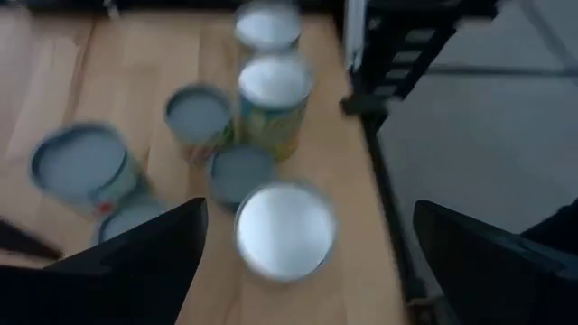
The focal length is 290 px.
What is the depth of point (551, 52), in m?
1.789
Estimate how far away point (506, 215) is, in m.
1.212
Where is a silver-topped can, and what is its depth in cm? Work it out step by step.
Pixel: (85, 170)
Endpoints: (65, 202), (110, 127)
Apparent size = sqrt((110 - 65)^2 + (202 - 127)^2) = 87 px
Real size ≈ 6.3 cm
Depth = focal length * real size / apparent size = 290 * 6.3 / 87 = 21.0 cm
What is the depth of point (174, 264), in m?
0.080
